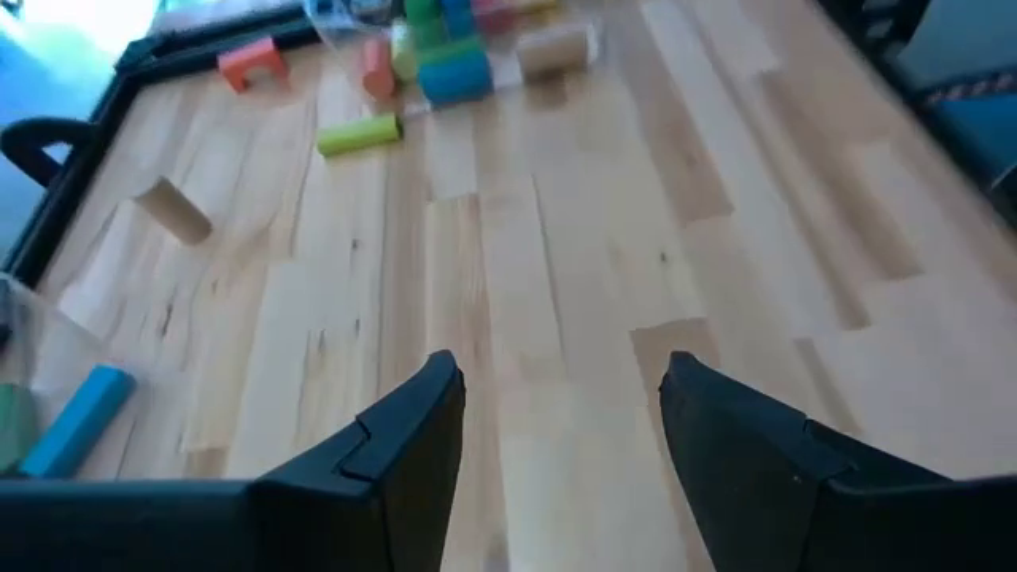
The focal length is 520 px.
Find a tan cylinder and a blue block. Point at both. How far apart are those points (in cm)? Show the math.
Tan cylinder: at (164, 200), depth ≈ 41.2 cm
Blue block: at (54, 459), depth ≈ 32.8 cm
Gap across the image ≈ 18.2 cm
Depth gap = 41.2 - 32.8 = 8.4 cm
Total distance = √(gap across the image² + depth gap²) = √(18.2² + 8.4²) = 20.0 cm
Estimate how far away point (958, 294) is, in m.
0.29
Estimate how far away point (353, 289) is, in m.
0.38
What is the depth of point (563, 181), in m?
0.40
